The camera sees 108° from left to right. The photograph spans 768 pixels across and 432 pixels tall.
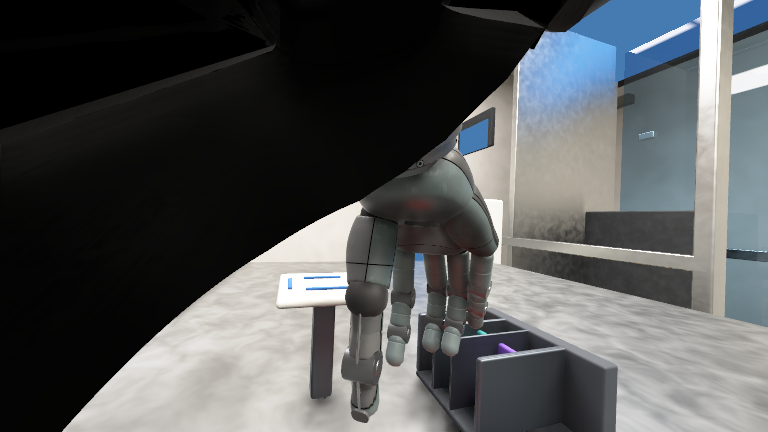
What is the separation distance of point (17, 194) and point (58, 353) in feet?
0.053

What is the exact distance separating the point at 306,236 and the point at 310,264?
2.044m

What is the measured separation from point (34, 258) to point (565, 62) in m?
2.853

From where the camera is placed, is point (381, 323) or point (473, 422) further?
point (473, 422)

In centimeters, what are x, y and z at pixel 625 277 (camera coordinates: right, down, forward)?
(169.2, 43.1, 196.9)

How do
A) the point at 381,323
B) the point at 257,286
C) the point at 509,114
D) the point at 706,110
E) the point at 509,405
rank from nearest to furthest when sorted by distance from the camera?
1. the point at 381,323
2. the point at 509,405
3. the point at 257,286
4. the point at 706,110
5. the point at 509,114

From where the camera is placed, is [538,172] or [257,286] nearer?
[257,286]

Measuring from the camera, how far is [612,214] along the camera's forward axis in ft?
6.775

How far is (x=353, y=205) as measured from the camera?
3.439 meters

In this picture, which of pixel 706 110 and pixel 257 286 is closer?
pixel 257 286

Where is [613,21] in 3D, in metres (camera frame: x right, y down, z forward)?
(1.952, -1.654, 2.389)

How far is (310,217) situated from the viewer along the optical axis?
2.0 cm

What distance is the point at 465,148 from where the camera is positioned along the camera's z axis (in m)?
2.782

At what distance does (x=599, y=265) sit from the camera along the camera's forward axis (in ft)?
7.008

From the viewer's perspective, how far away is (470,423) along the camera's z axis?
30.1 centimetres

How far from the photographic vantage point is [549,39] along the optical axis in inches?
83.73

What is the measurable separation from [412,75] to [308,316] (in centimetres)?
66.0

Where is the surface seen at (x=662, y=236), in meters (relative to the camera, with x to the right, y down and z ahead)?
(1.768, 0.130, 1.783)

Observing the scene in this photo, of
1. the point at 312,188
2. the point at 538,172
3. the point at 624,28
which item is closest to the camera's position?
the point at 312,188

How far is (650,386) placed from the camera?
1.330ft

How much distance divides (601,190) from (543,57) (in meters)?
1.163

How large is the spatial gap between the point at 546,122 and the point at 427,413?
7.674ft

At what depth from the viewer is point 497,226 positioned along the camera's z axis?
171.4cm
